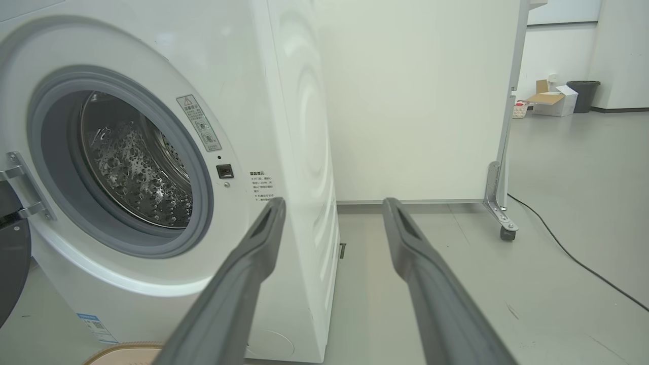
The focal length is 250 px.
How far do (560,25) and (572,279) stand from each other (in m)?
2.654

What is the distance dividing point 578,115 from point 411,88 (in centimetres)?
235.7

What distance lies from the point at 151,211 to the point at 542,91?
319.4 centimetres

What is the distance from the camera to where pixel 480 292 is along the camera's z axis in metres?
0.647

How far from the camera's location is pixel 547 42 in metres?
2.176

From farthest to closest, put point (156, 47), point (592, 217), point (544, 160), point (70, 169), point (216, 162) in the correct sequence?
point (544, 160)
point (592, 217)
point (70, 169)
point (216, 162)
point (156, 47)

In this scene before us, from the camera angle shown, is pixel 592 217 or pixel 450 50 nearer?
pixel 450 50

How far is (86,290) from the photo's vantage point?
485 millimetres

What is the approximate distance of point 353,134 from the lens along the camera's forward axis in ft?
2.918

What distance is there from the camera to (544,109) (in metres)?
2.217

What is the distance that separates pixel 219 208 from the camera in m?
0.381

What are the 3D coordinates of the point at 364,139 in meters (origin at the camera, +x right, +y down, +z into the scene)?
(0.150, -0.151, 0.893)

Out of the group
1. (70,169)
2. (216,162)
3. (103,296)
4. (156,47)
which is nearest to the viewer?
(156,47)

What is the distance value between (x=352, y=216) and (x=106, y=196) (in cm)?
79.1

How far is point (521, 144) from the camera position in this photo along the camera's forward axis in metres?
1.614

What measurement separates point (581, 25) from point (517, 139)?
4.861 feet

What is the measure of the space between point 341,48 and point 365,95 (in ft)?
0.533

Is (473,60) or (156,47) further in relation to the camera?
(473,60)

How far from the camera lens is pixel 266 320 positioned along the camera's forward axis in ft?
1.488

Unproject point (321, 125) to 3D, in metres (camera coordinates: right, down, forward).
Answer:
(-0.003, -0.130, 0.587)

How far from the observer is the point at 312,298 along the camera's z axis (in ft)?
1.432

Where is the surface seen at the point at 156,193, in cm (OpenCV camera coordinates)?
(-40.7, 3.0, 60.5)
